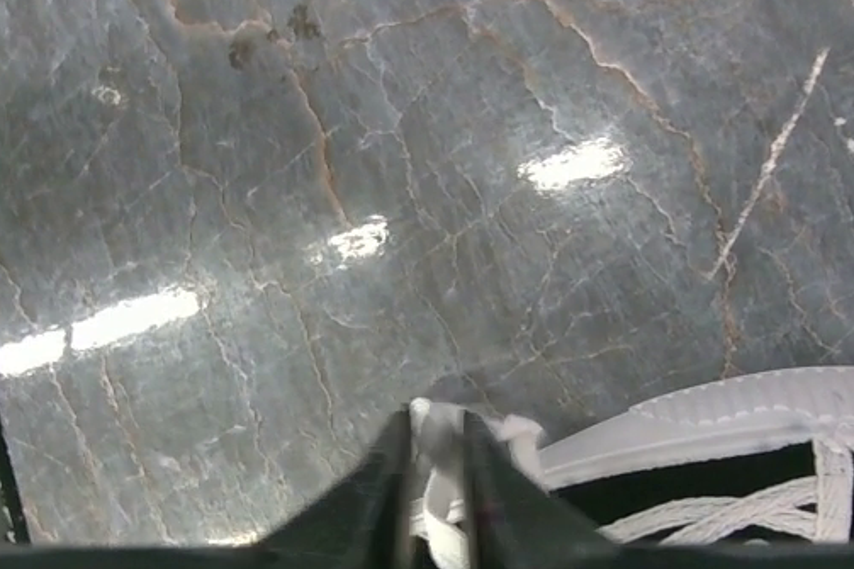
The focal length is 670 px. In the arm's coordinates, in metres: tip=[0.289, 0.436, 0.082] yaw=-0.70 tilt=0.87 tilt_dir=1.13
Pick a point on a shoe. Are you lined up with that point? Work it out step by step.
Shoe: at (795, 454)
Going straight down, the gripper lands at: (501, 393)
Error right in the image ≈ 0.077 m
Error up in the image ≈ -0.008 m
Image right, in the arm's axes = (cos(yaw), sin(yaw)) = (cos(-0.70), sin(-0.70)) = (0.765, -0.644)
Image up, in the arm's axes = (-sin(yaw), cos(yaw)) = (0.644, 0.765)
Move = error right * image right + error up * image up = 0.077 * (0.765, -0.644) + (-0.008) * (0.644, 0.765) = (0.054, -0.056) m
Goal = tip + move = (0.289, 0.436) + (0.054, -0.056) = (0.343, 0.380) m
Length of the move = sqrt(0.054^2 + (-0.056)^2) = 0.078 m
Lined up (within 0.02 m)? 0.078 >= 0.02, so no
